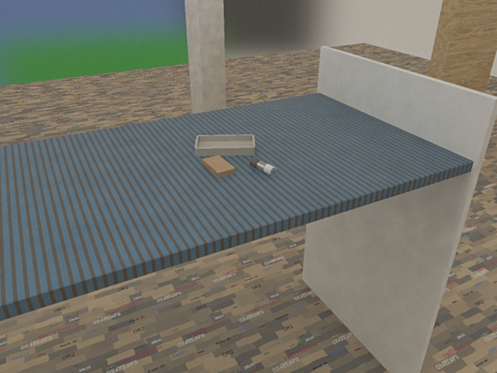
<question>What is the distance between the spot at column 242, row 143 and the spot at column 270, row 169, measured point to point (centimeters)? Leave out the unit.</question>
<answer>18.6</answer>
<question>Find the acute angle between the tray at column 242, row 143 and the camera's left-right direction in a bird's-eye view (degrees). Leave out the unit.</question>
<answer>2</answer>
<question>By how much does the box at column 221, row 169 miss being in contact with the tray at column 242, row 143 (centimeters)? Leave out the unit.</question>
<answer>2.4</answer>
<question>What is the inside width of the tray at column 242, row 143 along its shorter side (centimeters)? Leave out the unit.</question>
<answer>7.5</answer>
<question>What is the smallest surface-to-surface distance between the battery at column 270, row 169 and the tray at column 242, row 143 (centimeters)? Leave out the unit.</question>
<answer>5.0</answer>
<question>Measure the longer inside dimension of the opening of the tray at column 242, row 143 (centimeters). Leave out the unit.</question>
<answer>14.0</answer>
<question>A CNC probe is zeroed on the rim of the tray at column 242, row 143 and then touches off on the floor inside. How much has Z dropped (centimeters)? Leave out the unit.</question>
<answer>1.6</answer>
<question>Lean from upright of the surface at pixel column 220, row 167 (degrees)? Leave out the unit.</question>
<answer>89</answer>
